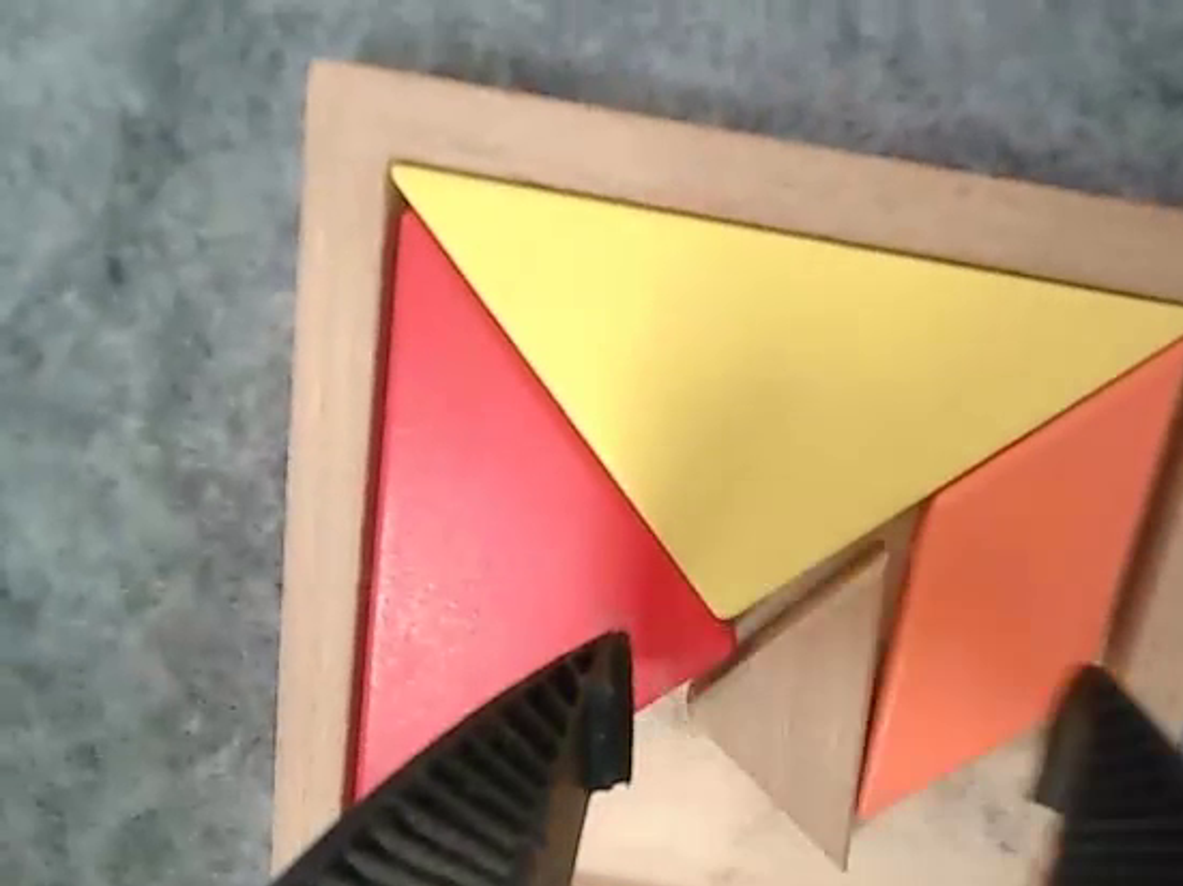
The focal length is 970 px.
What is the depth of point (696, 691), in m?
0.139
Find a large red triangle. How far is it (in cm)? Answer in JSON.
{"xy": [497, 539], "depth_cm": 12.9}
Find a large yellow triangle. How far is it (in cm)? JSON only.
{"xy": [773, 410], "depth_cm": 12.1}
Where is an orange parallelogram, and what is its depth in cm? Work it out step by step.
Location: (1010, 603)
Endpoints: (913, 544), (1112, 606)
Size in the image = sqrt((1112 - 913)**2 + (606 - 544)**2) = 208 px
Actual size ~ 2.6 cm
Distance from the camera = focal length * actual size / size in the image = 970 * 2.6 / 208 = 12.1 cm
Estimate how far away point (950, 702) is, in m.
0.130
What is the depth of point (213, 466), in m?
0.141
